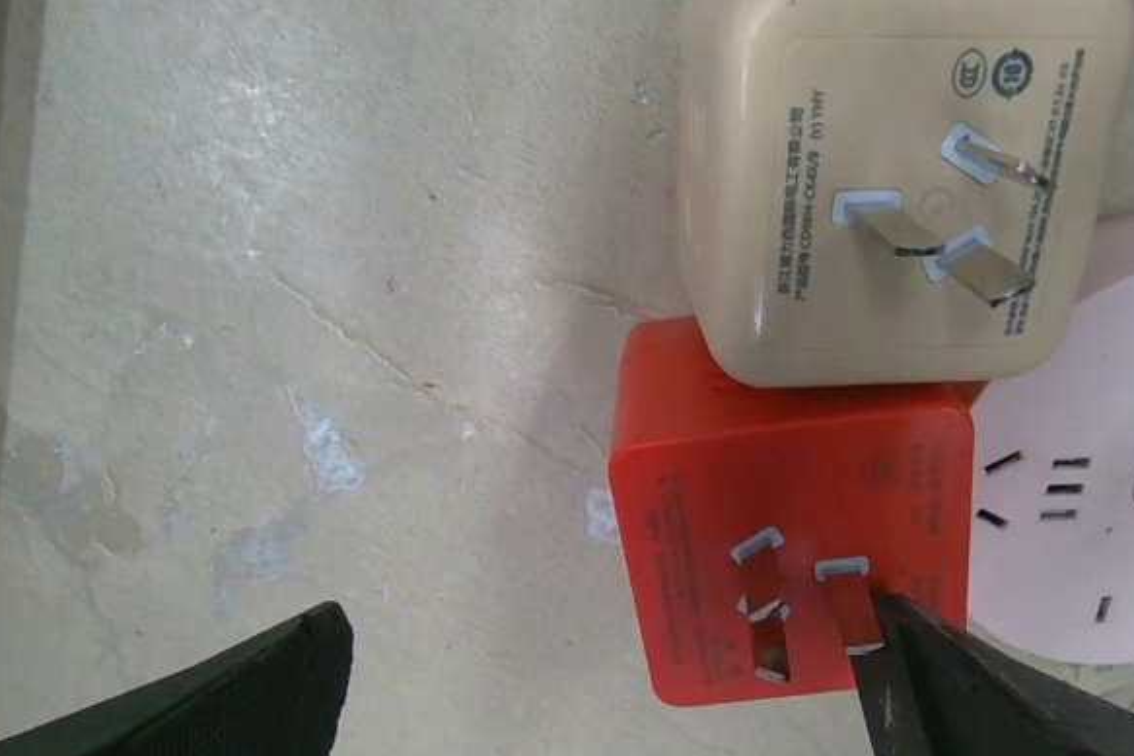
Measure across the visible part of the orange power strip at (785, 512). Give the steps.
Real size ≈ 5.8 cm
Edges: (617, 512), (969, 512)
Size in the image = 969 − 617 = 352 px
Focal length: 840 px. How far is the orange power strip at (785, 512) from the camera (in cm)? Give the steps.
Distance = focal length × real size / size in the image = 840 × 5.8 / 352 = 13.8 cm
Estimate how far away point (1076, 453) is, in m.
0.170
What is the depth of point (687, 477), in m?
0.136
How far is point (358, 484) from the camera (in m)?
0.205
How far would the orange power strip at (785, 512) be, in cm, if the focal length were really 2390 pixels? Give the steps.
Distance = focal length × real size / size in the image = 2390 × 5.8 / 352 = 39.4 cm
